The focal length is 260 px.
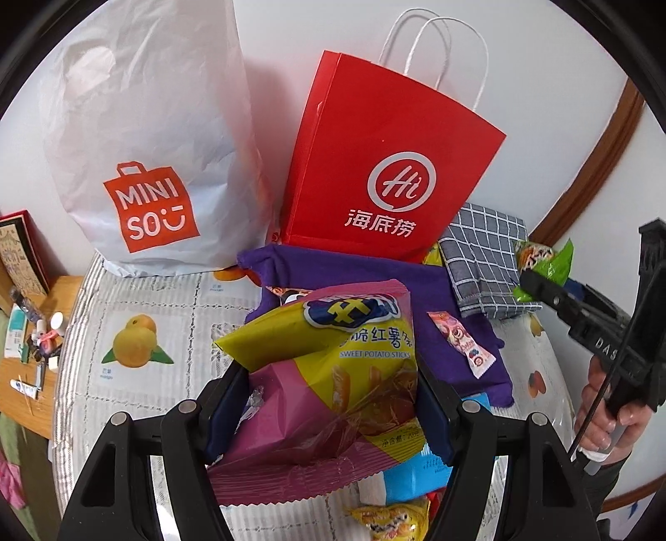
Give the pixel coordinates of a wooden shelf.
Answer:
[43,410]

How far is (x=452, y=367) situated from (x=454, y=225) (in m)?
0.260

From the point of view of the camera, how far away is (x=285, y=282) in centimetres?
31.1

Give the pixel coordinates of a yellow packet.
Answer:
(391,520)

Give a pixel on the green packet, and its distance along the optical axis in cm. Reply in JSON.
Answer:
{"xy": [541, 262], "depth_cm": 15.3}

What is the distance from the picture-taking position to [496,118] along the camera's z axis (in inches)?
11.39

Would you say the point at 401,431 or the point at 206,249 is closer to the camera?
the point at 401,431

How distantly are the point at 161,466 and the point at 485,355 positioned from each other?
407mm

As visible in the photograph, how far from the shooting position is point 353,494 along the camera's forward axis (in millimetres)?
192

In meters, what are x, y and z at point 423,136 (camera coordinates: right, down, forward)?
(0.100, -0.158, 0.218)

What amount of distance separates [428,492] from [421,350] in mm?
190

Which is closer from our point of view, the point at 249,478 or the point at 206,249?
the point at 249,478

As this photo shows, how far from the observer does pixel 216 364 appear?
237 millimetres

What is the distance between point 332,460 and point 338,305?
0.063 m

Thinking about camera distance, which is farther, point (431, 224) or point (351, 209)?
point (431, 224)

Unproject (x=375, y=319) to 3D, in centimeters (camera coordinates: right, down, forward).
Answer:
(1.8, 1.1, 9.3)

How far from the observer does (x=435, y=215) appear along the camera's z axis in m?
0.312

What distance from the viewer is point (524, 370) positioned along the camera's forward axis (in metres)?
0.356

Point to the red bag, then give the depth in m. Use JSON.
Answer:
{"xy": [387, 158], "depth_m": 0.237}

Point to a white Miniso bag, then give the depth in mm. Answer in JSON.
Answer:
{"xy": [146, 137], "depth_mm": 131}

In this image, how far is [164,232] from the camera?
21.5 cm

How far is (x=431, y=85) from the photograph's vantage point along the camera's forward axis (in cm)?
24.9
